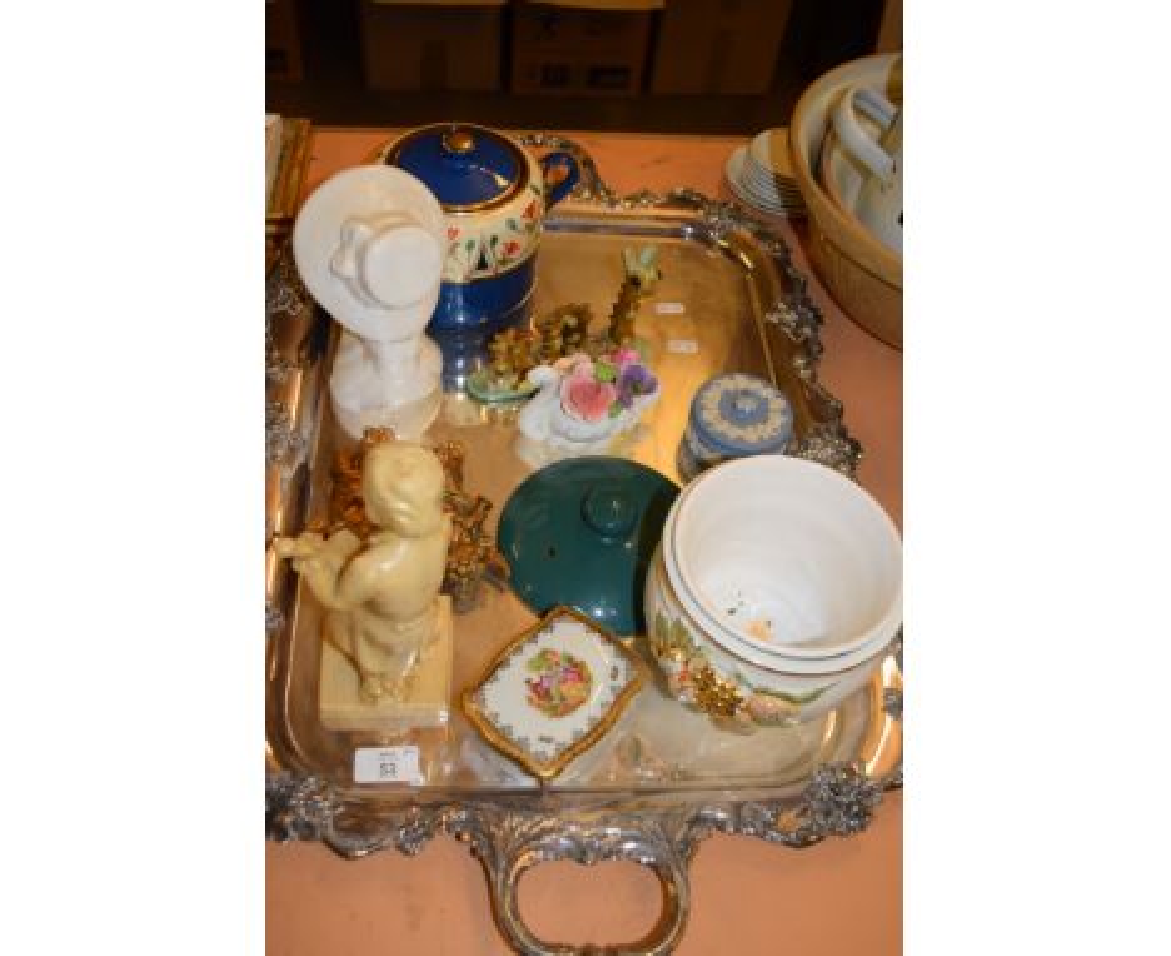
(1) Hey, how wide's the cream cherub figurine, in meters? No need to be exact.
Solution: 0.1 meters
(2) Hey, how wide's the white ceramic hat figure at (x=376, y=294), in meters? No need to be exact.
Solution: 0.1 meters
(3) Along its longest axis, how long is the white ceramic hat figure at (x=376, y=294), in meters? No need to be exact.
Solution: 0.2 meters
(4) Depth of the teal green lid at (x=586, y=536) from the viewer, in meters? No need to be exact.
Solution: 1.2 meters
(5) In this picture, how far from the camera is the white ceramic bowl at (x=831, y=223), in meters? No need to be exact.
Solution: 1.3 meters
